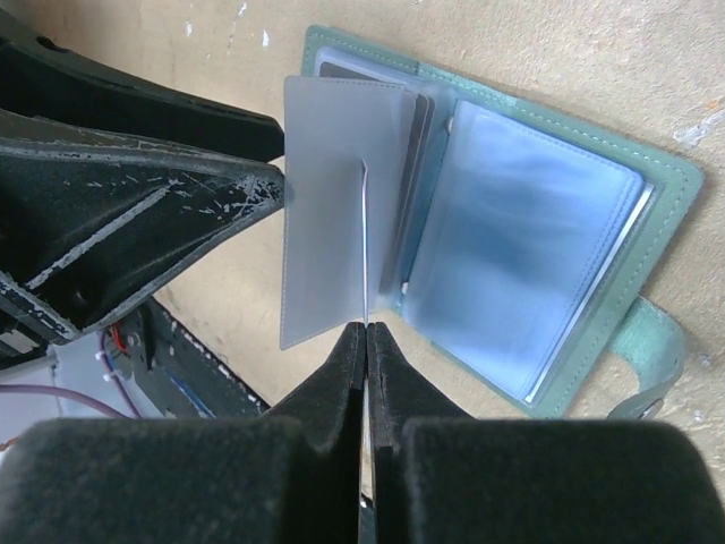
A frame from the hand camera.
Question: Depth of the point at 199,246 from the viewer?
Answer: 15.4 cm

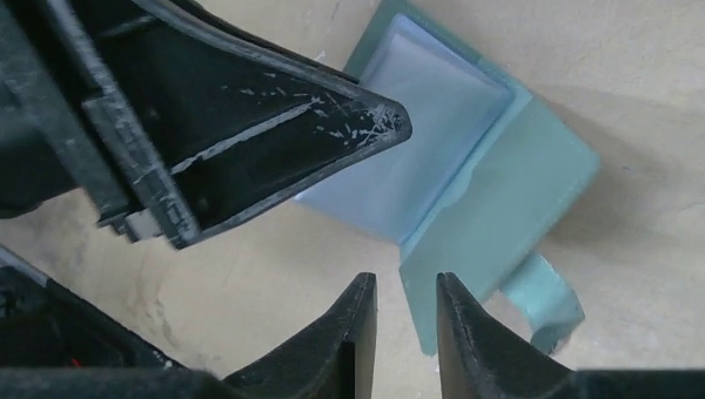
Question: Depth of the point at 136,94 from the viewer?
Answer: 15.5 cm

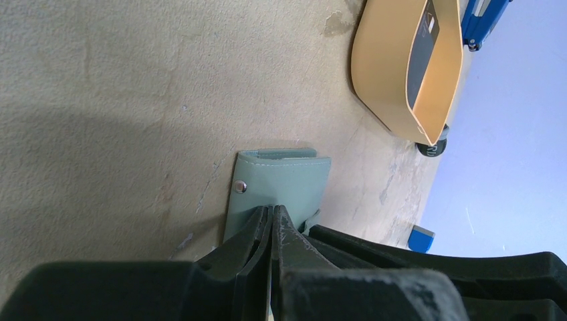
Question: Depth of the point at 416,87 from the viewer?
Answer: 24.7 cm

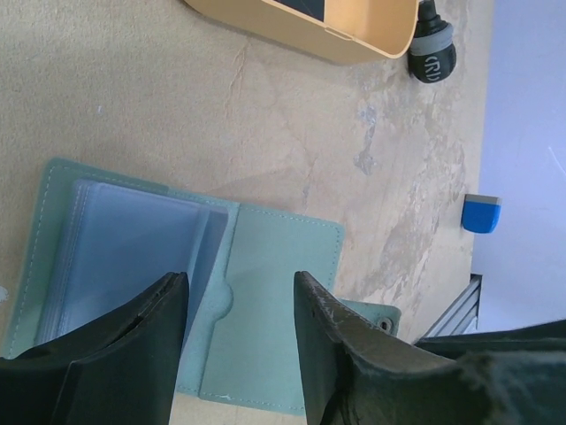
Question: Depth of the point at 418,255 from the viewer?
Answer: 45.3 cm

